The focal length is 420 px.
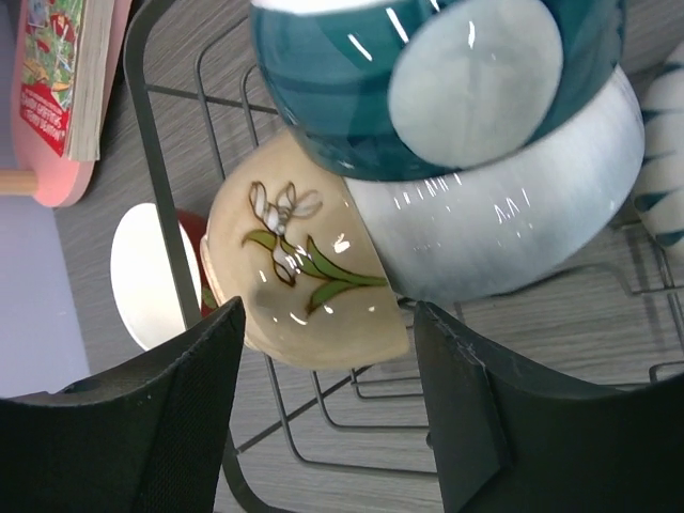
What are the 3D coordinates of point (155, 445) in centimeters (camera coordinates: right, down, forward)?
(-3.3, 3.3, 7.3)

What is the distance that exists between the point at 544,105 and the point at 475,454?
8.6 centimetres

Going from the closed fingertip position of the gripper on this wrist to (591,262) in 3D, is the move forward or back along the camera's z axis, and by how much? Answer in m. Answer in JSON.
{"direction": "forward", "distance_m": 0.056}

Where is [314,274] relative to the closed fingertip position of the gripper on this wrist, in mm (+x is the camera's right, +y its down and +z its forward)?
(-6, -13, -4)

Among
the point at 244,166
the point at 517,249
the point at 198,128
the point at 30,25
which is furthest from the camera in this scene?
the point at 30,25

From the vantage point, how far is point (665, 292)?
19.0 cm

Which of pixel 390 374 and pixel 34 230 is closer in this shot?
pixel 390 374

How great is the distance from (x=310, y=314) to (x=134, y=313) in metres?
0.246

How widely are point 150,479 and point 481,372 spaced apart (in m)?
0.065

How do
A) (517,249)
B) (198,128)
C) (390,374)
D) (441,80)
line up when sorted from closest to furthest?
1. (441,80)
2. (517,249)
3. (390,374)
4. (198,128)

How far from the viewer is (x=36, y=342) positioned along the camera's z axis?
508mm

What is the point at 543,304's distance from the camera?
22.0cm

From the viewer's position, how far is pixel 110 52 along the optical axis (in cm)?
38.0

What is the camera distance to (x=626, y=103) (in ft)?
0.386

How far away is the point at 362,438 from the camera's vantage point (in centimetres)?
29.7

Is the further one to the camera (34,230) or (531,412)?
(34,230)

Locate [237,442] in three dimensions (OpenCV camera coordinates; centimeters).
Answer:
(-9.5, 16.6, 37.7)

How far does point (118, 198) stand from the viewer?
0.441 m

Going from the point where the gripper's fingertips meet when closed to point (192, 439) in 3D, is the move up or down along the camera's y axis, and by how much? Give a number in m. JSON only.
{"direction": "down", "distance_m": 0.022}

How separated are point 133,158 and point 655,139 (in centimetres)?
42.4

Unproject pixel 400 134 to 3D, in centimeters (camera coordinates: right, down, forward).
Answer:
(1.5, -3.3, 11.1)

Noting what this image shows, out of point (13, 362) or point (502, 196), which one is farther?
point (13, 362)

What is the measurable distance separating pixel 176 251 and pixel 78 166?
11.84 inches

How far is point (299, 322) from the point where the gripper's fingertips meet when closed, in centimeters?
1.4

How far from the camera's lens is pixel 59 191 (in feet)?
1.500

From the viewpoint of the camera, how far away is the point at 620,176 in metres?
0.119

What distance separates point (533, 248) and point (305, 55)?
0.277 ft
